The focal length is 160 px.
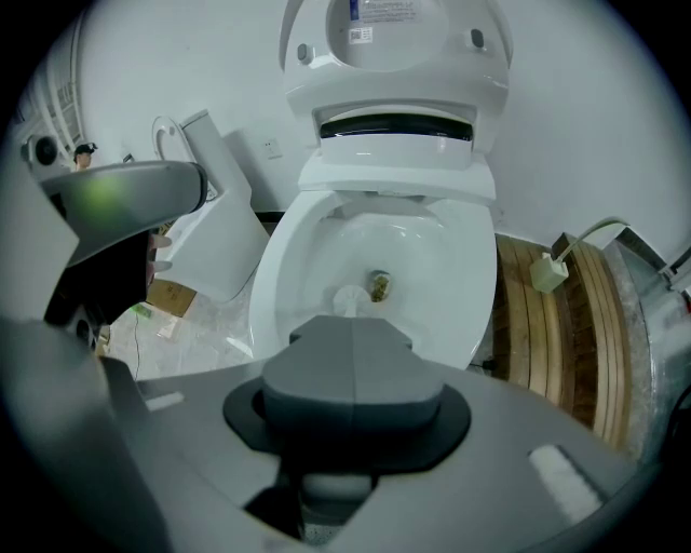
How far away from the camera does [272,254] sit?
0.262 m

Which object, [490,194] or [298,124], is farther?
[298,124]

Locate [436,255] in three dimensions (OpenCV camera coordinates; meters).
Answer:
(0.199, -0.041, 0.340)

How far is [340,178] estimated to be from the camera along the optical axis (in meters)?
0.305

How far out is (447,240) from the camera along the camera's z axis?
29.6 cm

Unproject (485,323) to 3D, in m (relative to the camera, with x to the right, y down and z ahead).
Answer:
(0.160, 0.058, 0.153)

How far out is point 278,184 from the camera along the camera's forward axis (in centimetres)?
71.3

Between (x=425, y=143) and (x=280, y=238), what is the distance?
12.31 inches

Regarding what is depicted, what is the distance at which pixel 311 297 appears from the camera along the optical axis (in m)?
0.353

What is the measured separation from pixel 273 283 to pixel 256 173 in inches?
30.14

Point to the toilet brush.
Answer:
(351,299)

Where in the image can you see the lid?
(394, 44)

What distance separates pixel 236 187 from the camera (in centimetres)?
57.5

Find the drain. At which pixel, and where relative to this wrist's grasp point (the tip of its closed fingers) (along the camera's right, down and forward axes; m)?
[378,286], offset (0.096, -0.014, 0.367)

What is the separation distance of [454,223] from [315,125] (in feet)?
1.103

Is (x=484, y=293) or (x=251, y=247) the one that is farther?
(x=251, y=247)

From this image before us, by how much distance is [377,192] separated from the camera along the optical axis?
33.5cm

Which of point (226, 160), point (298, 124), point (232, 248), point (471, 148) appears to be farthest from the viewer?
point (232, 248)

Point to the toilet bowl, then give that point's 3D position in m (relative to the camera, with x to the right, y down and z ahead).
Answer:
(432, 243), at (0.194, -0.069, 0.348)

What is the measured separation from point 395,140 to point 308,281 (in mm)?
329

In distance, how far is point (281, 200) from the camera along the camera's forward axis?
2.654 ft
